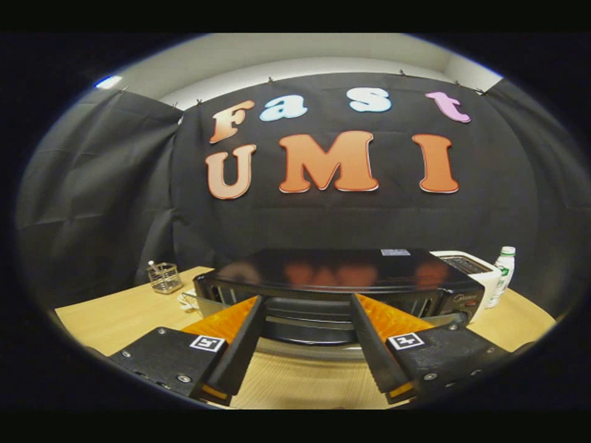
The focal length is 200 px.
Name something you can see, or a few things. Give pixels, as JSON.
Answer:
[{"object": "pale wooden table", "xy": [112, 316]}]

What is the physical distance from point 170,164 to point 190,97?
626mm

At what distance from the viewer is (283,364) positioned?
9.10 inches

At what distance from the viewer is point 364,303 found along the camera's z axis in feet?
0.436

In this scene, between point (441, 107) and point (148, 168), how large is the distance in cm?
140.3

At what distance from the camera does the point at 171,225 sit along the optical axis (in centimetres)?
90.6

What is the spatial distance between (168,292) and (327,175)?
2.297ft

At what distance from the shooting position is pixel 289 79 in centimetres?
74.6

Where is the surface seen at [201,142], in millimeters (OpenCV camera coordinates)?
(-498, -477, 895)

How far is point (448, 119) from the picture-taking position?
54.5 cm

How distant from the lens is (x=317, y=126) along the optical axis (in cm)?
71.9

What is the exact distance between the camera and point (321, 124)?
2.345ft

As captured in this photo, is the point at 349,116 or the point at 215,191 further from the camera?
the point at 215,191

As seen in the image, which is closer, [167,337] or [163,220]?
[167,337]

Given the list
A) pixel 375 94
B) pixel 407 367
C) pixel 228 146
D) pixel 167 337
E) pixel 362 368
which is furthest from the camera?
pixel 228 146

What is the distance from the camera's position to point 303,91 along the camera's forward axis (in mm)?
728

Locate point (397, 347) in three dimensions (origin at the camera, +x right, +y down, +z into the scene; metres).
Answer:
(0.044, 0.064, 0.063)

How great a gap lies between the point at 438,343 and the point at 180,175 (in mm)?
1138
